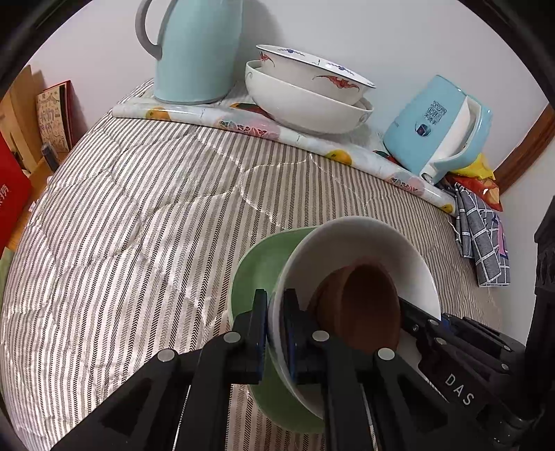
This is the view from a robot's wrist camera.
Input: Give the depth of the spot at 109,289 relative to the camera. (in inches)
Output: Depth: 5.0 inches.
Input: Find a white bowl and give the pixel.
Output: 364,243
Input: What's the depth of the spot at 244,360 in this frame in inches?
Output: Its depth is about 2.7 inches.
